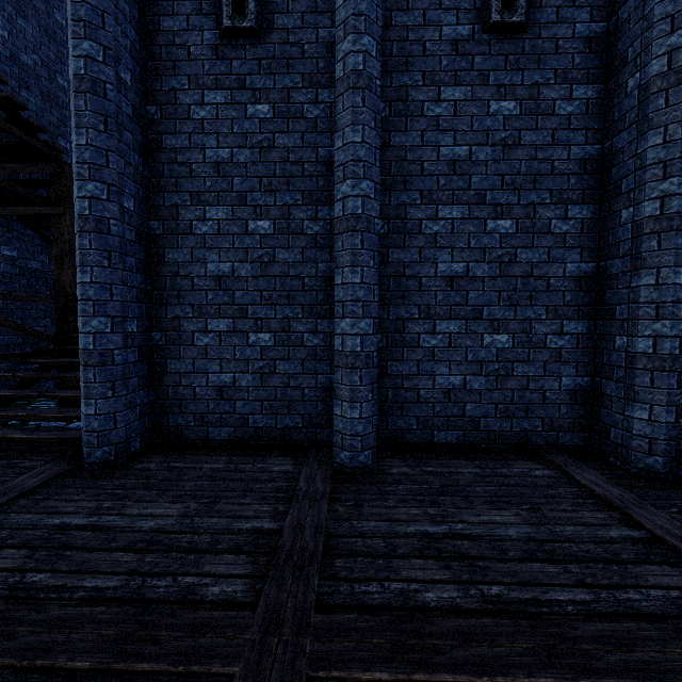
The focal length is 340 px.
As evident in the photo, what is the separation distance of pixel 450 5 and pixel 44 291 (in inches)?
381

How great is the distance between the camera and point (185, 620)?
1.90 m

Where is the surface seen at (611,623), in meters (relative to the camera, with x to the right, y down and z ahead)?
(1.50, 1.57, 1.90)

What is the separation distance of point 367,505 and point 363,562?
0.77 metres

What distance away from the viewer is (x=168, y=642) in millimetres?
1774

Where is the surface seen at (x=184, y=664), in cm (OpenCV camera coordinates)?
(-76, 157, 166)

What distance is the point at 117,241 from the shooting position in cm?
397

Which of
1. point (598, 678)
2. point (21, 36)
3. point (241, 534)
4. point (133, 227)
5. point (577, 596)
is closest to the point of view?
point (598, 678)

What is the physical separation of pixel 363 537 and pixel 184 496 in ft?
5.98

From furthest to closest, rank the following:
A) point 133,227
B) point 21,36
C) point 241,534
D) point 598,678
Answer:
point 21,36 → point 133,227 → point 241,534 → point 598,678

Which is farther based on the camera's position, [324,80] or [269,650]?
[324,80]

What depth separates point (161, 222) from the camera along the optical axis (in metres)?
4.60

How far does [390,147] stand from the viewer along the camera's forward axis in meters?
4.46

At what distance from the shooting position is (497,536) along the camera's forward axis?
2.73m

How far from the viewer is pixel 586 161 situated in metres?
4.39

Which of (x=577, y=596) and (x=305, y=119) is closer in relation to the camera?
(x=577, y=596)

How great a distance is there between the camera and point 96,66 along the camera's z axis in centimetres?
376

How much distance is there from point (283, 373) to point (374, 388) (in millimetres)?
1377

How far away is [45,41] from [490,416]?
12537 mm

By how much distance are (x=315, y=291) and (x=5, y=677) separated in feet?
12.9

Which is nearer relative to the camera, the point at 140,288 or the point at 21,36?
the point at 140,288

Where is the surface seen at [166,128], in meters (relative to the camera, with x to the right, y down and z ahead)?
(-2.32, -2.82, 4.53)

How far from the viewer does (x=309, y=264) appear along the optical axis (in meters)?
4.57
